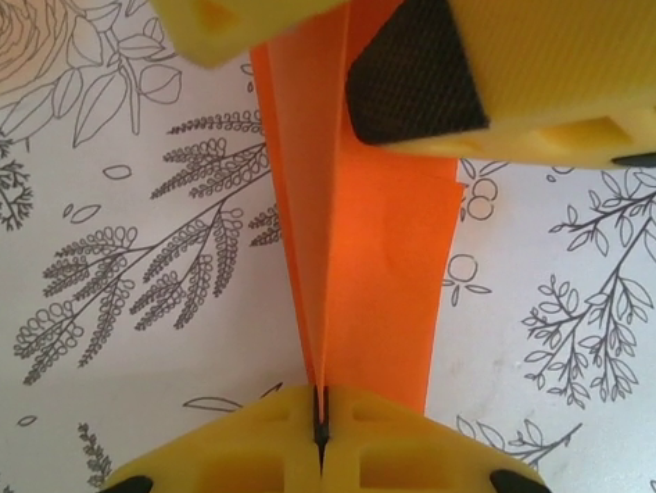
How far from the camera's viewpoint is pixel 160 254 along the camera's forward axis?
0.343ft

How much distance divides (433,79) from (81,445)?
0.287 feet

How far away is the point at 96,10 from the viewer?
4.38 inches

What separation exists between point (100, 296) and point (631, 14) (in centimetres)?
9.5

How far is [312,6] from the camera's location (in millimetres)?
45

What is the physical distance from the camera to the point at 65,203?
0.344 ft

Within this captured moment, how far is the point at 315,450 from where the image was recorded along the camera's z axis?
70 millimetres

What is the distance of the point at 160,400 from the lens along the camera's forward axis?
10.1 cm

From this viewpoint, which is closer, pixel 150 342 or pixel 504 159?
pixel 504 159

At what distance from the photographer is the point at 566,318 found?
107 millimetres

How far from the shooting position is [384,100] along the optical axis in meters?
0.08

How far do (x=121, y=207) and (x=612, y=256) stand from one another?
98 mm

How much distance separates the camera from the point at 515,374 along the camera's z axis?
0.10 m

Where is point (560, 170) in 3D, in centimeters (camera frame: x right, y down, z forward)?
(4.8, -1.6, 11.2)

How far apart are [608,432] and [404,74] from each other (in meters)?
0.08

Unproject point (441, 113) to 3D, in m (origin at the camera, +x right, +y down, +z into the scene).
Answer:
(0.015, -0.018, 0.072)

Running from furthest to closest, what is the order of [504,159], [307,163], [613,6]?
1. [307,163]
2. [504,159]
3. [613,6]

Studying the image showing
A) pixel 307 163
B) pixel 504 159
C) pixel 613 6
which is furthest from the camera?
pixel 307 163

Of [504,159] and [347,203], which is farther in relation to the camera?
[347,203]

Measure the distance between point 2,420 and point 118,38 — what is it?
0.258 feet

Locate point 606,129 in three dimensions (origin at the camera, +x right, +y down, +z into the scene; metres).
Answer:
(0.035, -0.015, 0.068)

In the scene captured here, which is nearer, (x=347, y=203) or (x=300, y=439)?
(x=300, y=439)

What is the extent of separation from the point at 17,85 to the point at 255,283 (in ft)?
0.21
